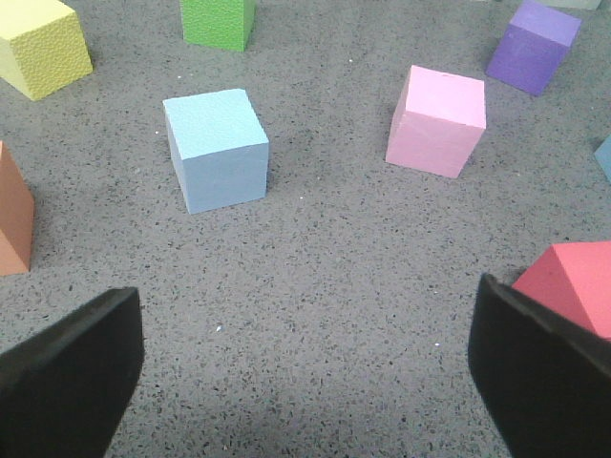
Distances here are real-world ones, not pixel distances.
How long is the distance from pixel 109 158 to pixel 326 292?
20.0 cm

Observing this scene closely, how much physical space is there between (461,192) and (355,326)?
157 millimetres

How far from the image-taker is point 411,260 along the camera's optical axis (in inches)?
13.56

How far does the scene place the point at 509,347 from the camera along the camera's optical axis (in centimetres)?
8.7

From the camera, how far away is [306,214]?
358mm

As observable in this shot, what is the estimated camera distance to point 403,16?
550 mm

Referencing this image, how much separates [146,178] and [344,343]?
193 millimetres

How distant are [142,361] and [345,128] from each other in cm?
34.6

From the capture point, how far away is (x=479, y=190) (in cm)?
39.5

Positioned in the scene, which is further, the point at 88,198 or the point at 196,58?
the point at 196,58

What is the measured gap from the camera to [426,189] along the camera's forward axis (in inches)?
15.29

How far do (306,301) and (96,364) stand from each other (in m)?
0.238

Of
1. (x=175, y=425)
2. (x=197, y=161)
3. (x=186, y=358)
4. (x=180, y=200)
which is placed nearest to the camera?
(x=175, y=425)

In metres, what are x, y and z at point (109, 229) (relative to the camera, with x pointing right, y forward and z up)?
(-0.138, 0.330, -0.015)

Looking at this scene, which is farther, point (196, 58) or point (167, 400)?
point (196, 58)

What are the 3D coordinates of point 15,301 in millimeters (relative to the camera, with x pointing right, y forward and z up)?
(-179, 291, -58)

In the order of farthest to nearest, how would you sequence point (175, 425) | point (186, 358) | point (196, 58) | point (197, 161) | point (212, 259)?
point (196, 58), point (212, 259), point (197, 161), point (186, 358), point (175, 425)

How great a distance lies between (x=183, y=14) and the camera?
0.446 metres

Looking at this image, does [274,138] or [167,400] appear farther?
[274,138]

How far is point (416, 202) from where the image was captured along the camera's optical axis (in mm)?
378

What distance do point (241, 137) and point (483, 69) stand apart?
0.316m

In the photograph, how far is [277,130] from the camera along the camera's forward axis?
16.17 inches

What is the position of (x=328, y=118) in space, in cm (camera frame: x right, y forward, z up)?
(2.1, 42.8, 8.1)
